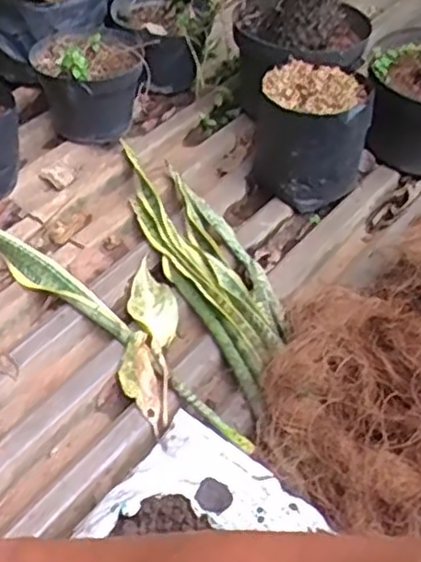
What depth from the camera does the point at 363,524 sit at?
652mm

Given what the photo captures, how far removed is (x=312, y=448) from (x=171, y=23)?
2.572 feet

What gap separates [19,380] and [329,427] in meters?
0.361

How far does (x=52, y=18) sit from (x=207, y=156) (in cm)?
33.3

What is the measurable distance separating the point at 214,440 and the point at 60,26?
741 millimetres

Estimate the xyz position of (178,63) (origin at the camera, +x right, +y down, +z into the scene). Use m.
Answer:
(-0.054, -0.354, 1.157)

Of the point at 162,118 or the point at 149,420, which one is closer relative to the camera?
the point at 149,420

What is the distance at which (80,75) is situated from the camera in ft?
3.319

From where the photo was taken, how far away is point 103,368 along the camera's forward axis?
837 millimetres

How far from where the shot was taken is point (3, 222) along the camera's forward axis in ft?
3.283

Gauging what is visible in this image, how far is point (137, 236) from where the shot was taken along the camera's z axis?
1005 millimetres

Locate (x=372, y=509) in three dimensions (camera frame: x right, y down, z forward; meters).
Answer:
(0.151, 0.212, 0.649)

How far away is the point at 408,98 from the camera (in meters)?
1.075

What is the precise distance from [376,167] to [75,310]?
553mm

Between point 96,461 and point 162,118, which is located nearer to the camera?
point 96,461

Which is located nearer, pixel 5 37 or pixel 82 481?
pixel 82 481

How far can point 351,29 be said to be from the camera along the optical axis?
3.744ft

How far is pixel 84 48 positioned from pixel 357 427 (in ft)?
2.406

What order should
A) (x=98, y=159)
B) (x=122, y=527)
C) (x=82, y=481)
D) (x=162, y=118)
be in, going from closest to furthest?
(x=122, y=527), (x=82, y=481), (x=98, y=159), (x=162, y=118)

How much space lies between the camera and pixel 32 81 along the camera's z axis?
3.769ft

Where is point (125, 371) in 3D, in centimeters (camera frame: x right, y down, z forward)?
(-10.0, 10.8, 81.6)

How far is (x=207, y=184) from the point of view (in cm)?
108.1

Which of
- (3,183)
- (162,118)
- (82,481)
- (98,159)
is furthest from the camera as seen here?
(162,118)
